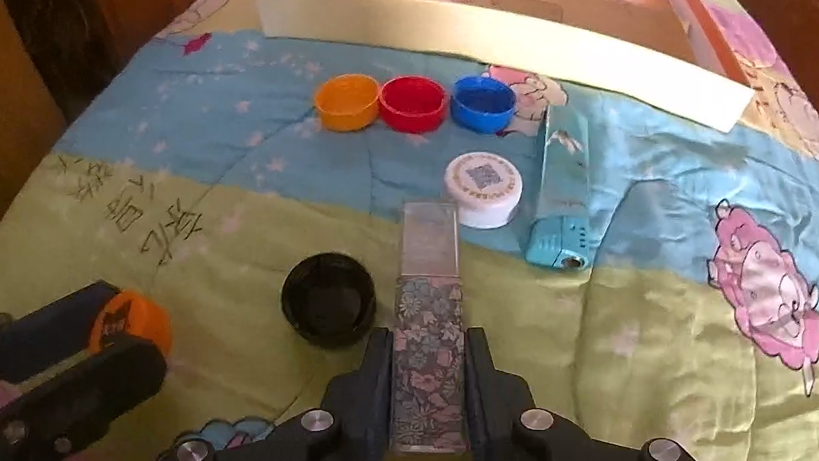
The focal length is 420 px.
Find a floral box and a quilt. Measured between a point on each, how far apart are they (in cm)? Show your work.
Floral box: at (429, 365), depth: about 10.7 cm
Quilt: at (641, 311), depth: about 13.4 cm
Offset in the image plane: about 7.6 cm
Depth offset = 13.4 - 10.7 = 2.7 cm
Total distance = sqrt(offset in the image plane^2 + depth offset^2) = sqrt(7.6^2 + 2.7^2) = 8.1 cm
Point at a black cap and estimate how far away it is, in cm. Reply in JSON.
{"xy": [329, 299], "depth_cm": 12.9}
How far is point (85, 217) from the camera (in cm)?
14.9
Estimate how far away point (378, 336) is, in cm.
11.1
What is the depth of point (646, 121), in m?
0.191
